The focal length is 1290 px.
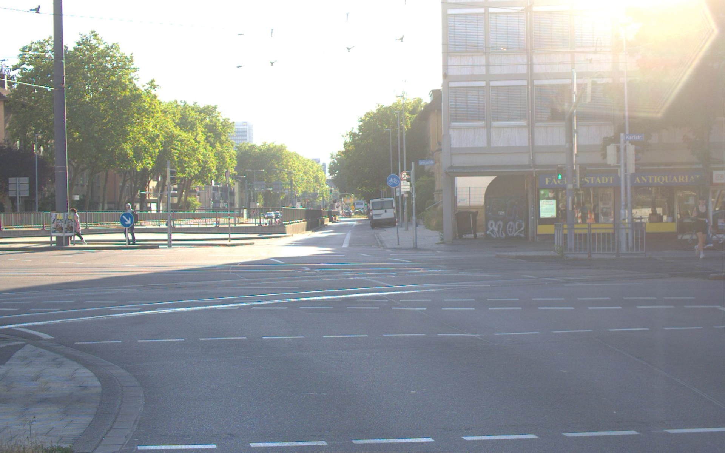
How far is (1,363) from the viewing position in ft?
41.1

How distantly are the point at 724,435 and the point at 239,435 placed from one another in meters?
3.25

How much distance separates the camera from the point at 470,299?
804 inches

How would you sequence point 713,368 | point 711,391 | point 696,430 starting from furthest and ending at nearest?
point 713,368
point 711,391
point 696,430

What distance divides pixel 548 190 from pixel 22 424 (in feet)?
155

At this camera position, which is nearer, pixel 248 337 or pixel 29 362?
pixel 29 362

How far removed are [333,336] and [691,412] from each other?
6178 mm

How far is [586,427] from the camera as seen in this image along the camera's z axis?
8.97m

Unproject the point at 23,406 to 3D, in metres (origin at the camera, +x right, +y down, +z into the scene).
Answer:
(-2.57, 1.40, 9.88)

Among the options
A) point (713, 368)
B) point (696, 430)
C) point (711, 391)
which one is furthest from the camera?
point (713, 368)

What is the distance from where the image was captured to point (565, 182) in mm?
53285

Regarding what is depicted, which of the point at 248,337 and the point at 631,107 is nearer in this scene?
the point at 248,337

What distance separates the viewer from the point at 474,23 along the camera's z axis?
55093 mm

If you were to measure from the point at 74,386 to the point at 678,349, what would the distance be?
20.9 feet

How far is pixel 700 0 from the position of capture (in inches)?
1913

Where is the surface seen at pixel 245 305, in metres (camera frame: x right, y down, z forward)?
(-1.76, 1.27, 19.93)

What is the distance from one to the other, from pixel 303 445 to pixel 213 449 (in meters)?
0.58

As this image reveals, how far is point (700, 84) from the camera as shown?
5009 centimetres

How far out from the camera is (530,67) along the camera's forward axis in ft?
180

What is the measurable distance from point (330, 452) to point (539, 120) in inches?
1885

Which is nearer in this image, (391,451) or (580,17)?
(391,451)

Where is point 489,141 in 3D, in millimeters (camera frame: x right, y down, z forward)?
(5545, -3404, 55184)

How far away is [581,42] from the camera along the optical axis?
180ft
